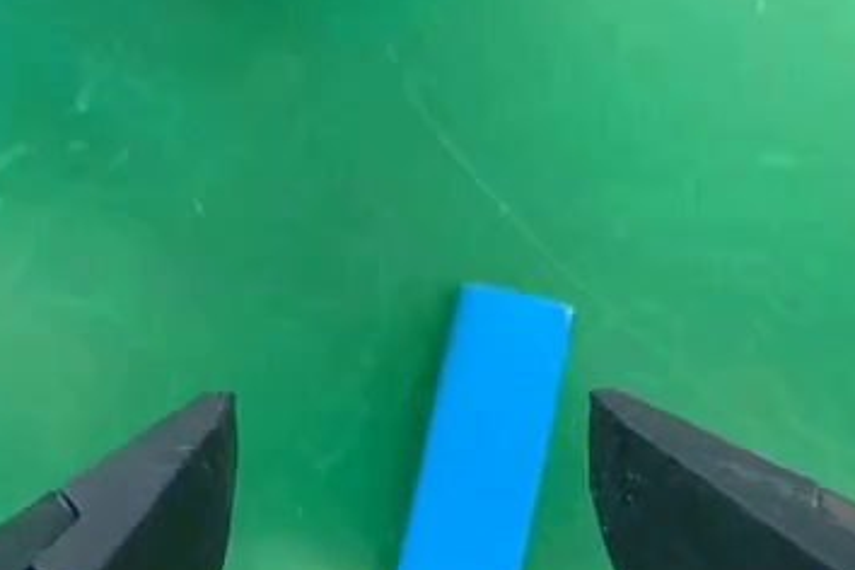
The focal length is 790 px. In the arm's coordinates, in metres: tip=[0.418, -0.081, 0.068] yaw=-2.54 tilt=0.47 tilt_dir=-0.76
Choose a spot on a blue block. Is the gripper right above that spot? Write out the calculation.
Blue block: at (481, 469)
Where the gripper would land: (432, 411)
Error right in the picture ~ 0.011 m
Error up in the picture ~ -0.012 m
Picture right, in the arm's axes = (cos(yaw), sin(yaw)) = (cos(-2.54), sin(-2.54)) = (-0.824, -0.566)
Picture up, in the arm's axes = (-sin(yaw), cos(yaw)) = (0.566, -0.824)
Move = error right * picture right + error up * picture up = 0.011 * (-0.824, -0.566) + (-0.012) * (0.566, -0.824) = (-0.016, 0.004) m
Goal = tip + move = (0.418, -0.081) + (-0.016, 0.004) = (0.402, -0.077) m
Distance to move = sqrt((-0.016)**2 + 0.004**2) = 0.016 m
Lined up (within 0.02 m)? 0.016 < 0.02, so yes
